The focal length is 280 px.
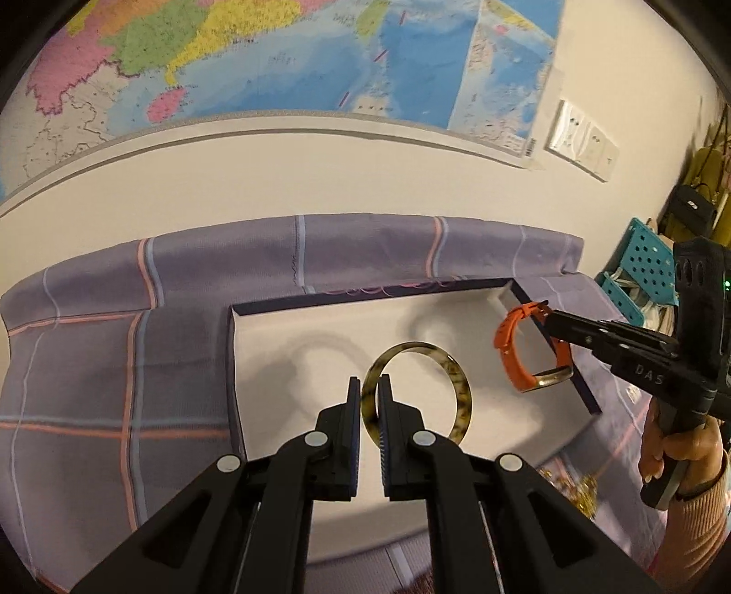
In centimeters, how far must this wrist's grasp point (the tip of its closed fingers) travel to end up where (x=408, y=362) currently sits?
10.6

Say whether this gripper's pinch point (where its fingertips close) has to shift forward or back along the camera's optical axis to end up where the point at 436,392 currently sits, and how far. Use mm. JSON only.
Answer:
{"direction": "forward", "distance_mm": 85}

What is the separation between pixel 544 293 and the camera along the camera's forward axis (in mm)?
338

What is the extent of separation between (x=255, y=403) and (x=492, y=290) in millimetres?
270

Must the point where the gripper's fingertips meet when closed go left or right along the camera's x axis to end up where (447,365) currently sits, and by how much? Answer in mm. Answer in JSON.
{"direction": "right", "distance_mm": 44}

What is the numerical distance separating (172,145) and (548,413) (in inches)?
17.00

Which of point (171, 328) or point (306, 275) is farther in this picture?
point (306, 275)

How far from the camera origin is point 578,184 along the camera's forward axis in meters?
0.36

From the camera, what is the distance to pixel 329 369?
0.21m

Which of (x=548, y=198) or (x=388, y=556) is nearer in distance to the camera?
(x=388, y=556)

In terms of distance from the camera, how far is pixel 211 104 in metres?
0.16

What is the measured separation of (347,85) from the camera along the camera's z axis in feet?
0.61

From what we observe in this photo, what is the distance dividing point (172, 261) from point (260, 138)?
14.8 cm

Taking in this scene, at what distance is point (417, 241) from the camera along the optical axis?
32.5 centimetres

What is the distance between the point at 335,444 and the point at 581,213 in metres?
0.62

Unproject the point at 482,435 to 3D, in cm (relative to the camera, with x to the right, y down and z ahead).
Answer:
(9.2, 9.6, 19.5)

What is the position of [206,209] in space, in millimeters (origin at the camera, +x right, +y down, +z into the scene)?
(-161, -107, 233)

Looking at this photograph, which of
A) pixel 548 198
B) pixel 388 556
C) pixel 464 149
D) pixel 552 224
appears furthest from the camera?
pixel 552 224

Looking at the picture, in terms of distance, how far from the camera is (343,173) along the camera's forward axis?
259mm

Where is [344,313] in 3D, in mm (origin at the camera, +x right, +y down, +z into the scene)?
(-19, -2, 243)

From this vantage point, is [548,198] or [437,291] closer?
[437,291]

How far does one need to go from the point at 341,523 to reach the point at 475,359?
181 mm

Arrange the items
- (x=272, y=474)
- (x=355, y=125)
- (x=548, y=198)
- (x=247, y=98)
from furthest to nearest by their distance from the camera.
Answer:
(x=548, y=198) → (x=355, y=125) → (x=247, y=98) → (x=272, y=474)

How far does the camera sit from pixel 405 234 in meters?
0.31

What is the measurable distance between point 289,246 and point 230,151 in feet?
0.38

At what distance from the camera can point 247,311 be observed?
21.0 centimetres

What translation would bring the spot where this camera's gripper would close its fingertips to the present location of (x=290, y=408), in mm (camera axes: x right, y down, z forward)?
(-54, 31, 56)
